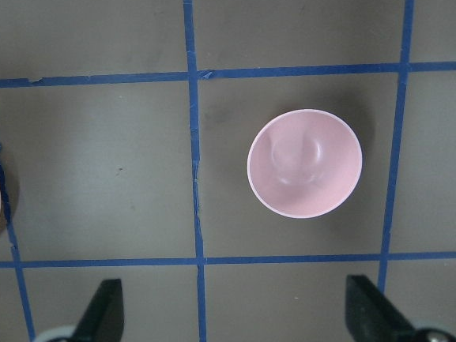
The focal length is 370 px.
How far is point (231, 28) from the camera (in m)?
0.406
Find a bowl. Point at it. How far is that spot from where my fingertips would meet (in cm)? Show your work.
Where the fingertips would meet: pixel (232, 285), depth ≈ 16.0 cm
Bowl: pixel (305, 163), depth ≈ 43.8 cm
Ahead = object depth − fingertip depth = 43.8 − 16.0 = 27.8 cm
Right of the fingertips ≈ 10.9 cm
Down from the fingertips ≈ -4.7 cm
Total distance = √(ahead² + right² + down²) = √(27.8² + 10.9² + (-4.7)²) = 30.2 cm
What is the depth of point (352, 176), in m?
0.395
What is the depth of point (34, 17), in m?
0.408
